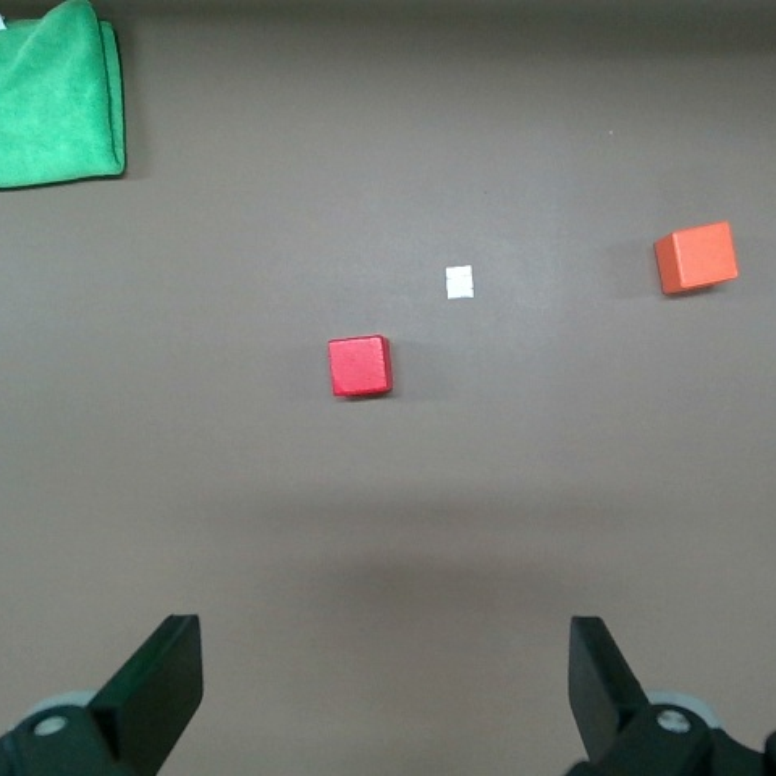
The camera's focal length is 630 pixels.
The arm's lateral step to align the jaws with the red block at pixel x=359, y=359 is 5 centimetres left.
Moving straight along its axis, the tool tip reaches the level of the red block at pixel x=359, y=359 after 39 centimetres.
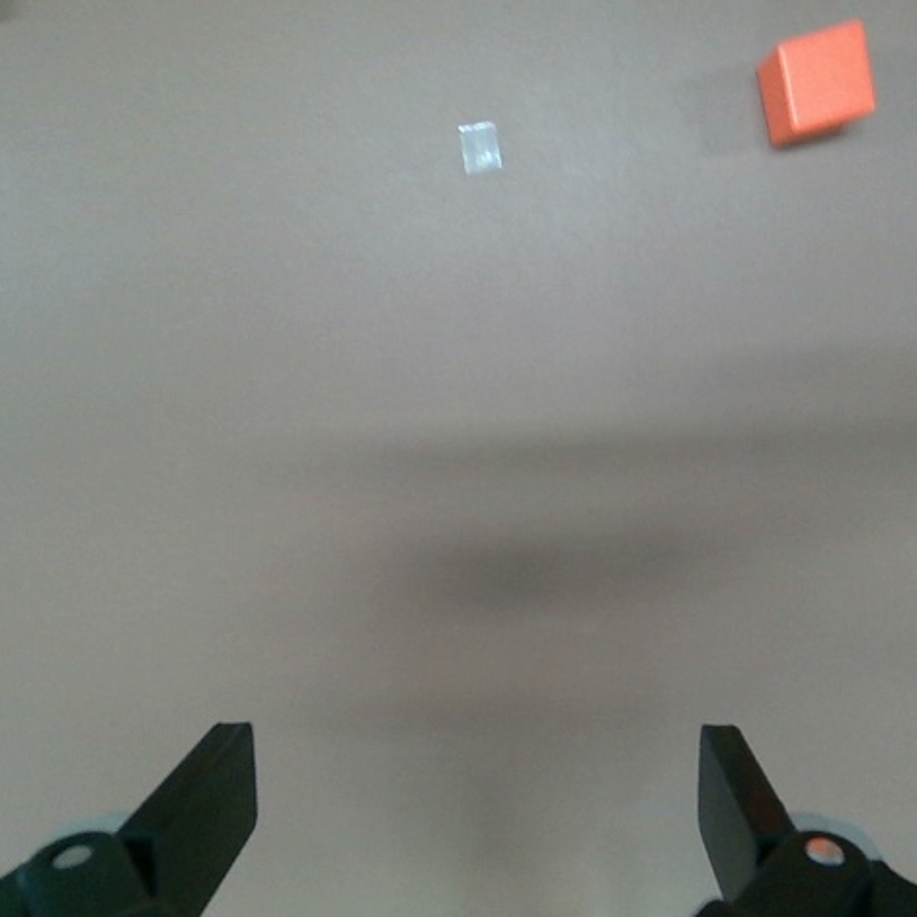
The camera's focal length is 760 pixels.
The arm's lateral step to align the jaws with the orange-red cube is 18 centimetres right.
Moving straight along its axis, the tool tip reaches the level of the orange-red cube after 30 centimetres.
